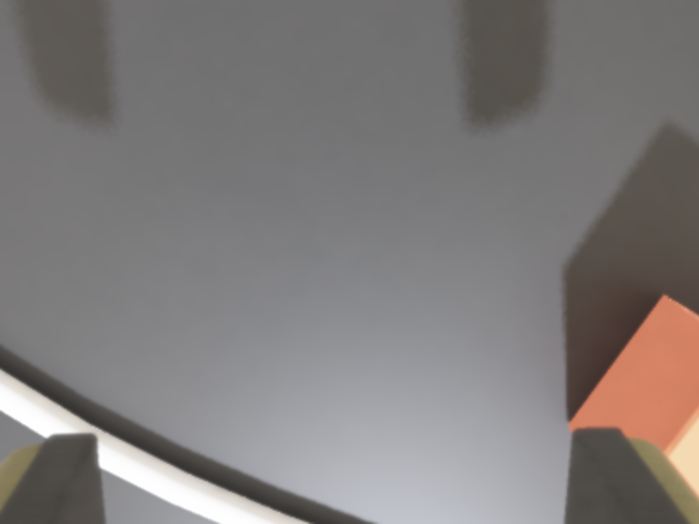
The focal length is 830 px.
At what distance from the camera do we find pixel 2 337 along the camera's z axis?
170 millimetres

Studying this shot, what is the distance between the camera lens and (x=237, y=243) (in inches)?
6.55

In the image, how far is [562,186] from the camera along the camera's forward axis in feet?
0.543

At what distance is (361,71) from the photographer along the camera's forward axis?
159 millimetres

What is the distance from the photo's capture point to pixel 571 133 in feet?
0.534

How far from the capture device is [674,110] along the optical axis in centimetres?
16.2

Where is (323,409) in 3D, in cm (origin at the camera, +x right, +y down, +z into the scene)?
(-0.6, 3.2, 17.6)

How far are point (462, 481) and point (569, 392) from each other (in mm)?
30

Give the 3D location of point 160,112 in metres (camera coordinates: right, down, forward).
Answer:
(-0.037, -0.029, 0.159)

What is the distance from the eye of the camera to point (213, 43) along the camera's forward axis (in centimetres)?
15.6

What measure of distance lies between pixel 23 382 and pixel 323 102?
0.282ft

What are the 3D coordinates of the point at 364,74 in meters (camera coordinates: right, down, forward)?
(0.003, -0.036, 0.159)

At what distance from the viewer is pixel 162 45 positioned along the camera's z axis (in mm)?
156

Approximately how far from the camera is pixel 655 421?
15.1cm
